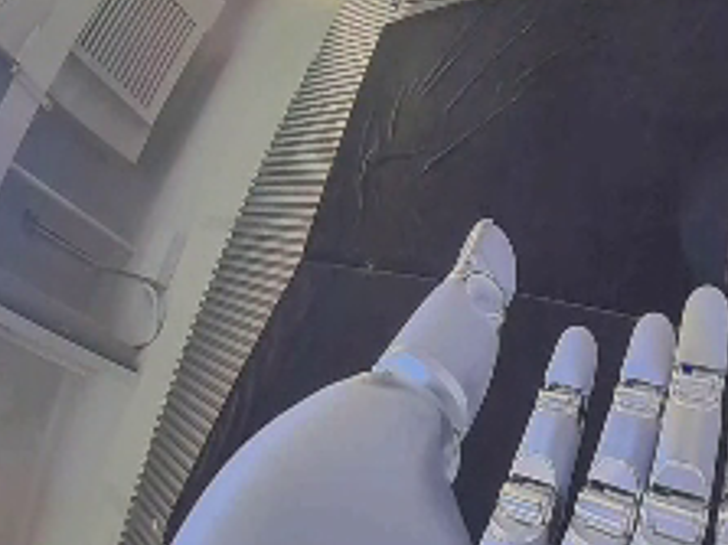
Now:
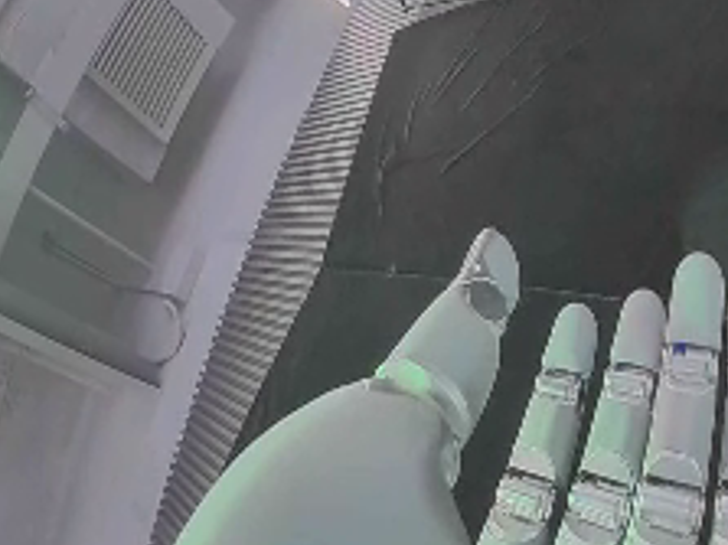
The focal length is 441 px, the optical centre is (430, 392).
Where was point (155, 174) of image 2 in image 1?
[138, 156]
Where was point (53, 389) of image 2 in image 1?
[31, 370]
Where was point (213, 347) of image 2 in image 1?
[192, 334]
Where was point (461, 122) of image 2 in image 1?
[446, 121]
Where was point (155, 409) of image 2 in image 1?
[132, 394]
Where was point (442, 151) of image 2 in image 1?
[425, 150]
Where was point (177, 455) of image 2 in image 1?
[154, 441]
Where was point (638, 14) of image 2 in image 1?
[626, 23]
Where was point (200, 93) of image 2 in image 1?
[187, 75]
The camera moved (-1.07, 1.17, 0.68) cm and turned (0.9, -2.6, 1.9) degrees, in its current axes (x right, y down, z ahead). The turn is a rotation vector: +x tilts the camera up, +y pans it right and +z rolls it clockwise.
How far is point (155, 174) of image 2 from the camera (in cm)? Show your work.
Match in image 1: (138, 156)
Lens distortion: too large to triangulate
Depth ~ 164.6 cm
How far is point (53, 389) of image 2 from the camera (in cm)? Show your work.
Match in image 1: (31, 370)
Lens distortion: too large to triangulate
Depth ~ 141.6 cm
